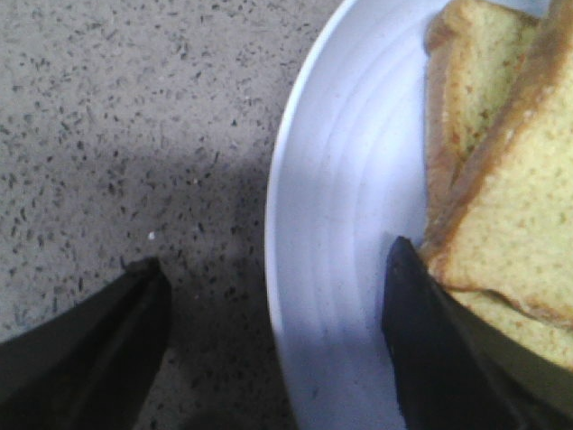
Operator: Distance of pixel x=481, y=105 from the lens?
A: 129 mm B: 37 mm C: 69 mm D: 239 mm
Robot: A
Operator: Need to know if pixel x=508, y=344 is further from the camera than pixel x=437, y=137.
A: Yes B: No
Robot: B
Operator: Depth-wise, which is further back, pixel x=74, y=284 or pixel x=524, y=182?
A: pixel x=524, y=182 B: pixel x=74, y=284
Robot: B
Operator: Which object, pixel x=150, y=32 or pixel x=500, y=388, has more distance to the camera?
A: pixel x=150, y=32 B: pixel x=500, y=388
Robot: A
